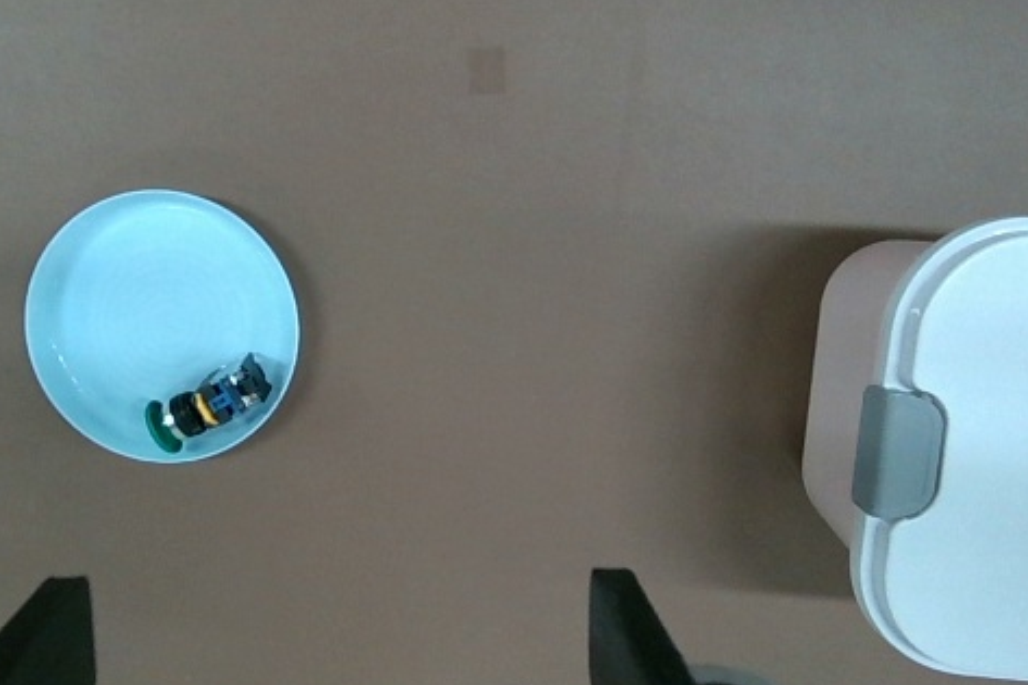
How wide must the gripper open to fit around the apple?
The camera can't see the apple from here.
